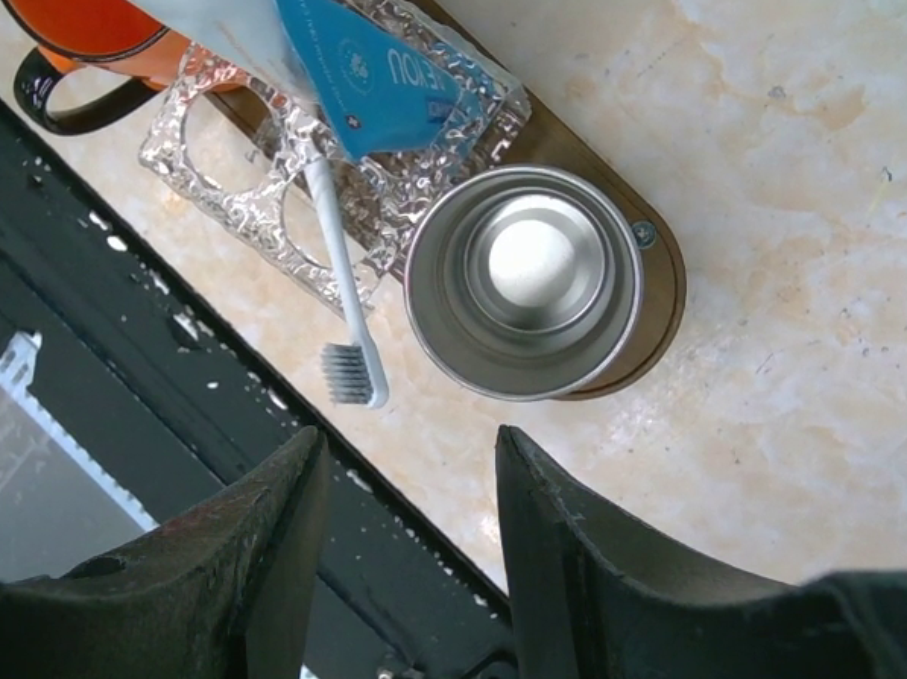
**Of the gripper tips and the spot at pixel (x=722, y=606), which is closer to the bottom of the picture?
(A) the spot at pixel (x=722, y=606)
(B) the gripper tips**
A

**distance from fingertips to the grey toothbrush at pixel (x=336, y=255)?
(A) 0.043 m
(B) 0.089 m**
B

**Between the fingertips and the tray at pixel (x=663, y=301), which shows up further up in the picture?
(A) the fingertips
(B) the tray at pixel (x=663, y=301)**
B

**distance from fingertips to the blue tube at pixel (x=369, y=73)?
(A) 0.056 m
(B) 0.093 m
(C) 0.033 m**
B

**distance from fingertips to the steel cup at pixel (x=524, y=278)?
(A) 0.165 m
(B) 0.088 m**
A

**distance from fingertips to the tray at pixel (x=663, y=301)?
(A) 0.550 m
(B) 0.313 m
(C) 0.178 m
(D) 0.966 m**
C

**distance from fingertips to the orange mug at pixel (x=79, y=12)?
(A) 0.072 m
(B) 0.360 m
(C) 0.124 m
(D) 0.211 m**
D

